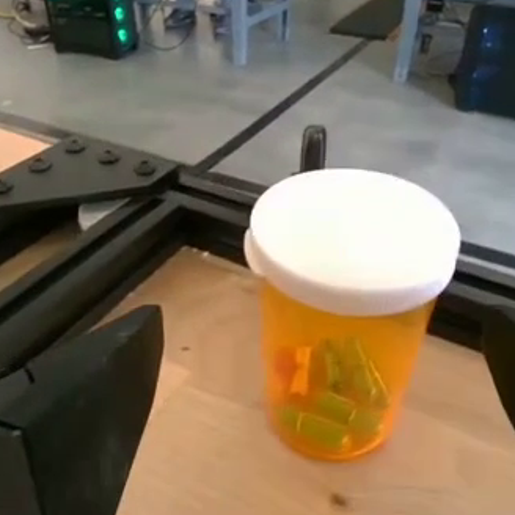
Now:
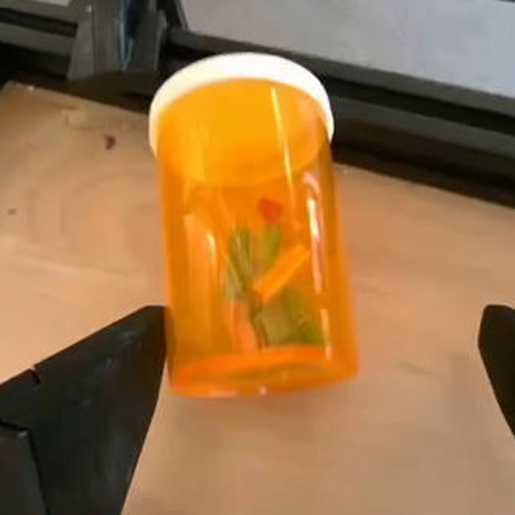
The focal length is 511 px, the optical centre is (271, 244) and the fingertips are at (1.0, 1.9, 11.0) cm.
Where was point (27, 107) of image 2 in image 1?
[200, 268]
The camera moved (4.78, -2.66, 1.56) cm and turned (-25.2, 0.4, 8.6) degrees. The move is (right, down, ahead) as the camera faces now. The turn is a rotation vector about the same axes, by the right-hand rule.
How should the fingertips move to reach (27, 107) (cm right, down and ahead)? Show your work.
Same point in image 1: (200, 268)
Lens distortion: small
Corrected for the turn = (200, 268) rotated by (25.2, -0.4, -8.6) degrees = (178, 45)
Disparity in x = 178 - 27 = 151 px
Pixels from centre = 178 - 271 = -93 px
Depth = (focal length · move right - pixels from centre · move ahead) / disparity = (511 · 4.78 - (-93) · 1.56) / 151 = (2442.58 - (-145.08)) / 151 = 2587.66 / 151 = 17.1 cm
Right of the camera = (x - centre x) · depth / focal length = (27 - 271) · 17.1 / 511 = -8.2 cm
Down from the camera = (y - centre y) · depth / focal length = (107 - 244) · 17.1 / 511 = -4.6 cm
Offset = (right, down, depth) - fingertips = (-8.2, -4.6, 17.1) - (1.0, 1.9, 11.0) = (-9.2, -6.5, 6.1) cm
Would closing now pinch that exact spot? no
